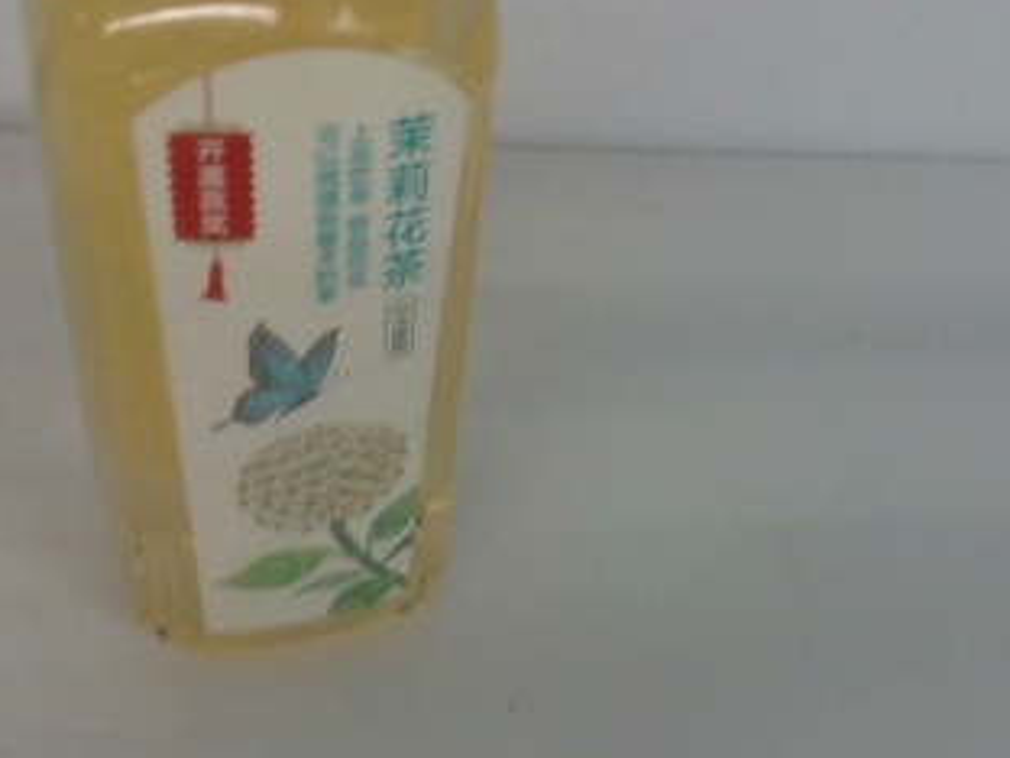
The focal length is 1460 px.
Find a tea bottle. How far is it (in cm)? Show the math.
Position in the image: (292, 319)
Opposite edges: (72, 306), (467, 306)
Size in pixels = 467 - 72 = 395 px
Actual size ≈ 6.0 cm
Depth = focal length × actual size / size in pixels = 1460 × 6.0 / 395 = 22.2 cm
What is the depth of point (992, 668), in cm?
32.3
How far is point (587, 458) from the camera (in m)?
0.345
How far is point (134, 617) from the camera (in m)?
0.292
